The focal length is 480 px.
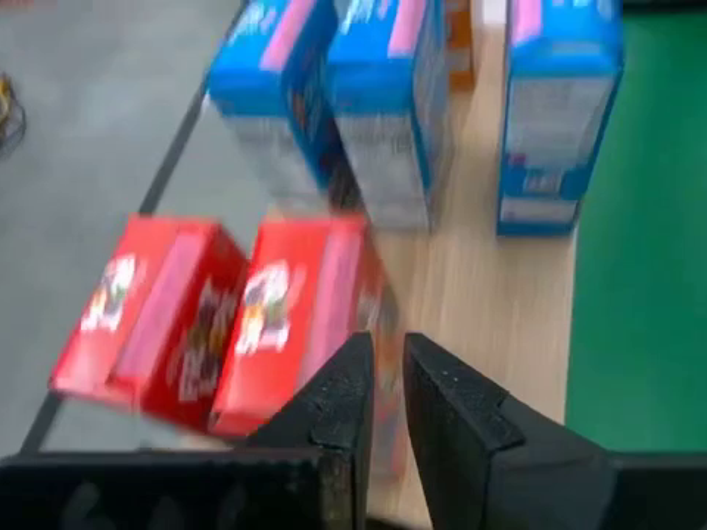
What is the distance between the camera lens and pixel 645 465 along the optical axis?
0.115 feet

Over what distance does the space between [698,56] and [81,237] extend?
188.0 centimetres

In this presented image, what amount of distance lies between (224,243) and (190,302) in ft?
0.092

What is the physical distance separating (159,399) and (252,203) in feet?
5.059

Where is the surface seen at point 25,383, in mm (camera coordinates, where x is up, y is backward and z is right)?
(-385, -1510, -1064)

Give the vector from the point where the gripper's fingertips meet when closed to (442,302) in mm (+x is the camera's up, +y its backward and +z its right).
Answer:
(-1, -161, 42)

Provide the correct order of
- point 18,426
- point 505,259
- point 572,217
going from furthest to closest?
point 18,426
point 505,259
point 572,217

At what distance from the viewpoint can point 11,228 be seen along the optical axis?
1885 millimetres

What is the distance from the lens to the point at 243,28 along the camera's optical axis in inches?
8.87

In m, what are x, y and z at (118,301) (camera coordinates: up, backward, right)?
(-0.013, -0.164, -0.082)

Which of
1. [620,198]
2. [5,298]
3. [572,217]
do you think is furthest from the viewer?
[5,298]

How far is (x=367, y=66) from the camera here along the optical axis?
0.647 ft

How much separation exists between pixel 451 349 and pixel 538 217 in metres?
0.084

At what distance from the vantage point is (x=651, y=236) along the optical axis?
412 millimetres

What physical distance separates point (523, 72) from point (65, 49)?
296.8 cm

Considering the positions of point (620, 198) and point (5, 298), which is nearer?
point (620, 198)

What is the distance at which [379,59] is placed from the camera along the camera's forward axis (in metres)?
0.195

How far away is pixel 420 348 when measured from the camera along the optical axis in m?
0.096

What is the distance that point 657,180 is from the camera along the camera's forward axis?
436 mm

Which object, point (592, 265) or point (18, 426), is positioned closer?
point (592, 265)

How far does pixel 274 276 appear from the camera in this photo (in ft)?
0.500

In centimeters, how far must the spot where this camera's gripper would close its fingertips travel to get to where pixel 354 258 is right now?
4.9

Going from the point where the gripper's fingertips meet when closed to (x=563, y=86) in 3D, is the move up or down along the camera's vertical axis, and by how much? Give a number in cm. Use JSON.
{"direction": "up", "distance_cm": 8.7}

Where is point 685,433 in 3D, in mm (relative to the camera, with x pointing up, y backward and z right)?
(-119, -337, 234)

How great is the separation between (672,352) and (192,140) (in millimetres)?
1841

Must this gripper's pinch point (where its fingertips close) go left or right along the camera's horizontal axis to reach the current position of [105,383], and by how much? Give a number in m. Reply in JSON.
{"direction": "left", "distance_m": 0.088}

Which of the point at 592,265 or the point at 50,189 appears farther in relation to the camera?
the point at 50,189
